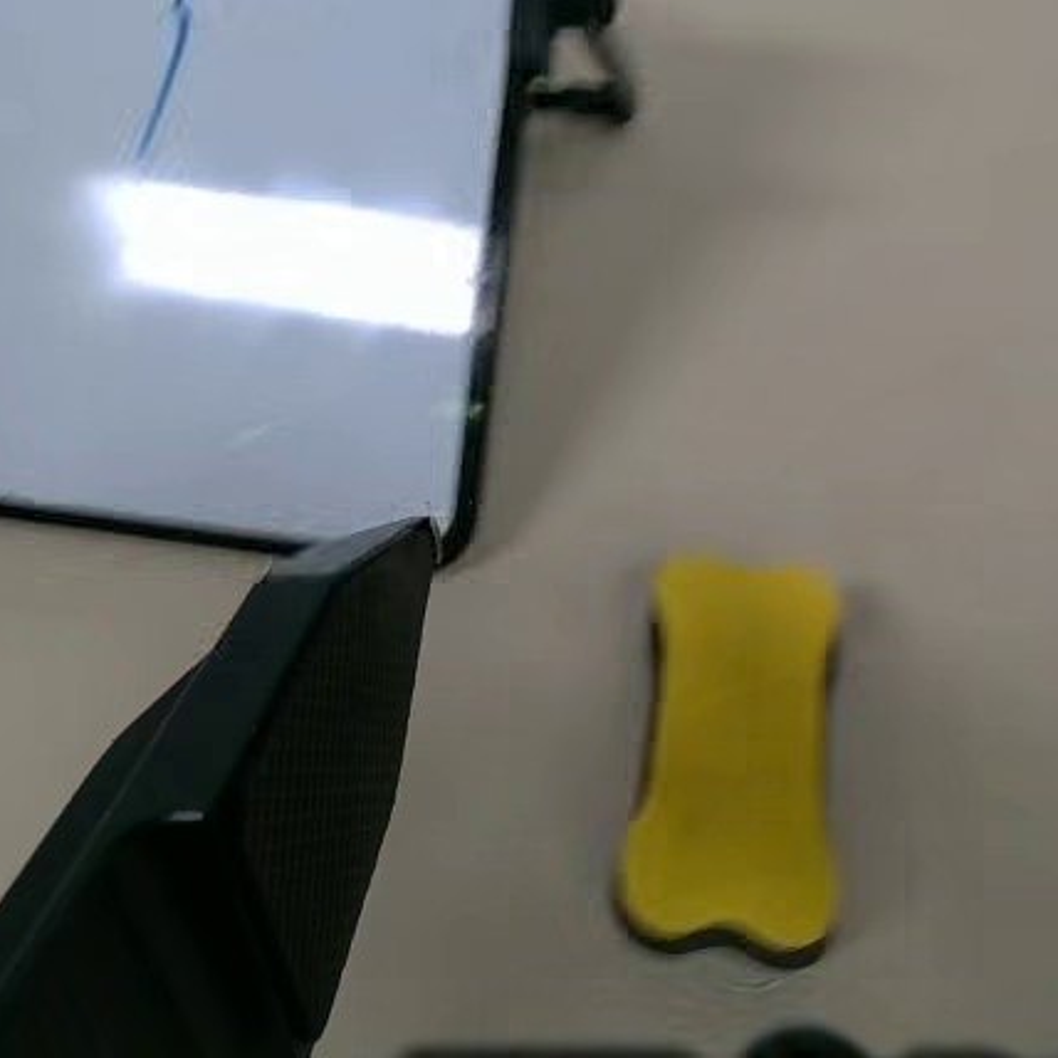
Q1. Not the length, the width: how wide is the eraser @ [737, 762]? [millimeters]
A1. 32

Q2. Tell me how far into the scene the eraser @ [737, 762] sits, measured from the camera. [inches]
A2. 6.8

